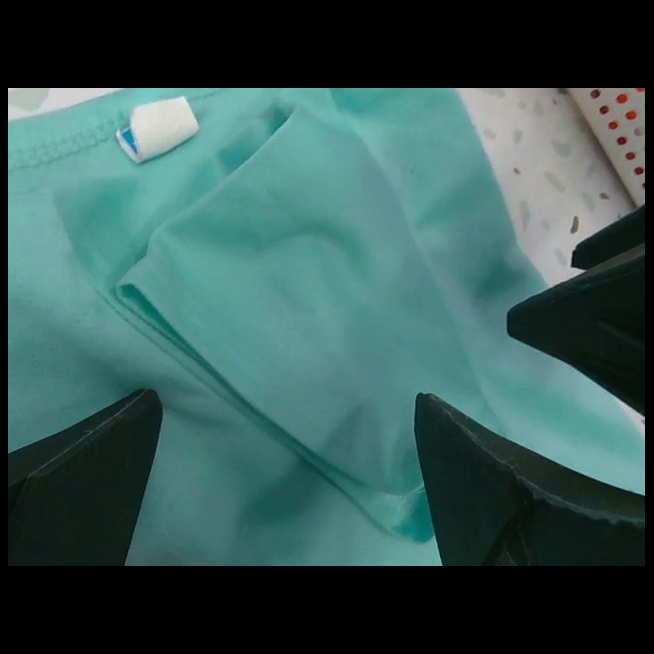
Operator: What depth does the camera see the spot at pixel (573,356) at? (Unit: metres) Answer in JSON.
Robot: {"result_m": 0.177}
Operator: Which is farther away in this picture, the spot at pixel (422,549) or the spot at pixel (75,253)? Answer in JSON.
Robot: {"result": "spot at pixel (422,549)"}
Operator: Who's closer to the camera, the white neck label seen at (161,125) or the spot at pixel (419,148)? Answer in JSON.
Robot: {"result": "white neck label seen at (161,125)"}
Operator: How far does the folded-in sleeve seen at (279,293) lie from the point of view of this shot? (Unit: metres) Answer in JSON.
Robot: {"result_m": 0.166}
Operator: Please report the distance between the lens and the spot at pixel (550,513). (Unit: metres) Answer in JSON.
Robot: {"result_m": 0.068}
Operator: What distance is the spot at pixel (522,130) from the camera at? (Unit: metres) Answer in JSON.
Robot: {"result_m": 0.281}
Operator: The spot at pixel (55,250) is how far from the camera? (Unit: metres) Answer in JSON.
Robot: {"result_m": 0.137}
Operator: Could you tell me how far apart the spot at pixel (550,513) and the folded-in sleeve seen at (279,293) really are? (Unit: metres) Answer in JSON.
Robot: {"result_m": 0.115}
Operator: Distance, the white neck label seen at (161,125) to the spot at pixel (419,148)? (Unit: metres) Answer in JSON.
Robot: {"result_m": 0.110}
